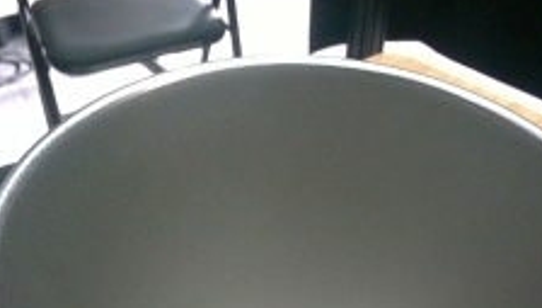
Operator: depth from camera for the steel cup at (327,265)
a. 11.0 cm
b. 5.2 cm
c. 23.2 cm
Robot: a.
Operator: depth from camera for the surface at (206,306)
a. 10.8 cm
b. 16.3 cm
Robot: a.
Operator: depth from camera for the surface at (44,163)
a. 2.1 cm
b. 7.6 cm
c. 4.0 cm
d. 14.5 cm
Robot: b.
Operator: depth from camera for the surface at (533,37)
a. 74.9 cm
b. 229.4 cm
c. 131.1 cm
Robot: c.
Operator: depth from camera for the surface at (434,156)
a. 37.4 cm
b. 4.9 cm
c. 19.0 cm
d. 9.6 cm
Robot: d.
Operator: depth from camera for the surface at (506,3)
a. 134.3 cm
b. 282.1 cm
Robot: a.
